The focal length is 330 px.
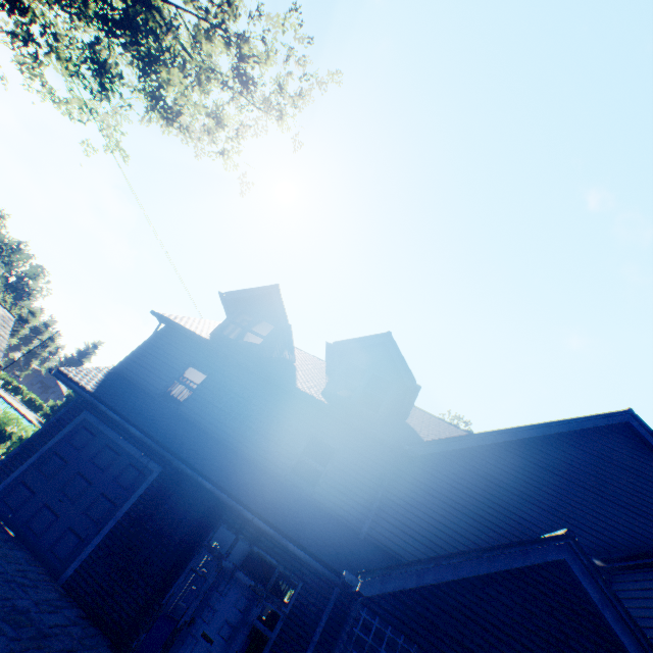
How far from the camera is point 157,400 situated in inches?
411

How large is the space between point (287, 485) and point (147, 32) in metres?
13.3

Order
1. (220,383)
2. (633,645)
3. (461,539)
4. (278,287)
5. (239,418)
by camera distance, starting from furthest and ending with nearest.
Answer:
(278,287)
(220,383)
(239,418)
(461,539)
(633,645)

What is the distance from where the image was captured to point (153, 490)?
28.9ft

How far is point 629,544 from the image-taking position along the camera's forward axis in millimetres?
8023

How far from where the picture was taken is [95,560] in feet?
25.7

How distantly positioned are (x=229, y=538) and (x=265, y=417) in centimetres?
650

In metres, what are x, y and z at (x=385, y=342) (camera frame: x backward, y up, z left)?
(-11.66, -0.56, -2.10)

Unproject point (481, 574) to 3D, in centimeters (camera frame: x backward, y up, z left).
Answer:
(-565, -430, -267)

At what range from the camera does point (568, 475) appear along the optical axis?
356 inches

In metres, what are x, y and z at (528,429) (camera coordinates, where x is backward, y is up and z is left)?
(-9.41, -2.95, -5.81)

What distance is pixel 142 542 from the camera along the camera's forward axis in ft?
26.4

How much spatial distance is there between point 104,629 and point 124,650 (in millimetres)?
659

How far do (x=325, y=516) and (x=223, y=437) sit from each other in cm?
372

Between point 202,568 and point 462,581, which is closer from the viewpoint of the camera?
point 462,581

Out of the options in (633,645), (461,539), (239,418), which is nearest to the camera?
(633,645)

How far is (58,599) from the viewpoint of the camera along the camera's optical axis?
698cm

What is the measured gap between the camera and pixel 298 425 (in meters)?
9.98

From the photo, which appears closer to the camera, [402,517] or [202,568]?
[402,517]

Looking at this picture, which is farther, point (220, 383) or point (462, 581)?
point (220, 383)

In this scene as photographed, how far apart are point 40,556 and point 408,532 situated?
902cm

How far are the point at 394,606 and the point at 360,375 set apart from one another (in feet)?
26.9

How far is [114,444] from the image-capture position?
9672 mm
